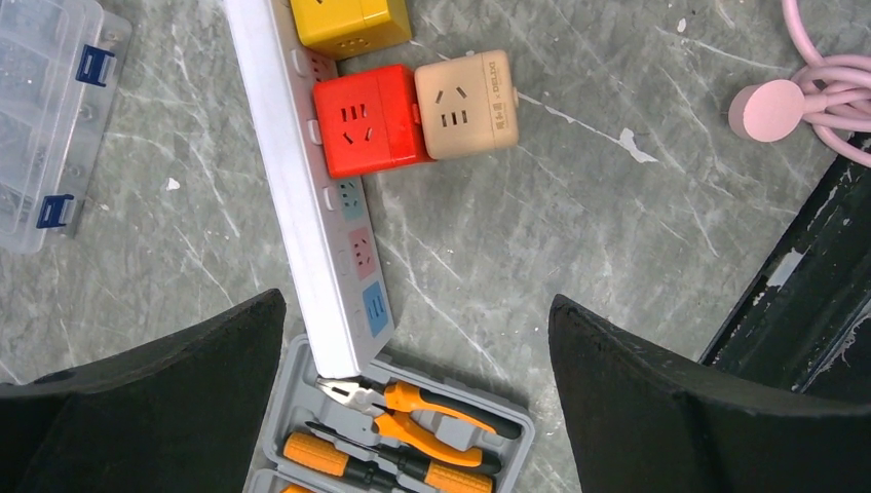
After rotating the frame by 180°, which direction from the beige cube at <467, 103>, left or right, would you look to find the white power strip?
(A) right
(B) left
A
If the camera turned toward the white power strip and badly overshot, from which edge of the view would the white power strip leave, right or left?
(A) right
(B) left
A
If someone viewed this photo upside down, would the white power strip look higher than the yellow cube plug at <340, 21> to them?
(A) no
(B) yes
B
